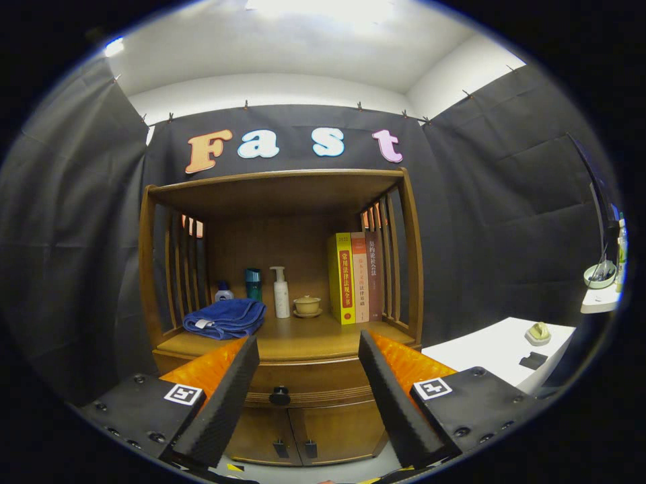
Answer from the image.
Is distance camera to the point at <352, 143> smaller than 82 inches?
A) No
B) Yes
B) Yes
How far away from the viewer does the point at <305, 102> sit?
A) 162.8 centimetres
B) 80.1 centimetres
A) 162.8 centimetres
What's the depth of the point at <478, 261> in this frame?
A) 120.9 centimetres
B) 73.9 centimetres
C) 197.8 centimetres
A) 120.9 centimetres
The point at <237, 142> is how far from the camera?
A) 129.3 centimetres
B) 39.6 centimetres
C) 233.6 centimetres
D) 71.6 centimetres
A) 129.3 centimetres
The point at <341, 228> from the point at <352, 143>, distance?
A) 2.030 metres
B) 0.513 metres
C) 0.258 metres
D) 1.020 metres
D) 1.020 metres
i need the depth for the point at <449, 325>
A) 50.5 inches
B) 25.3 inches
A) 50.5 inches
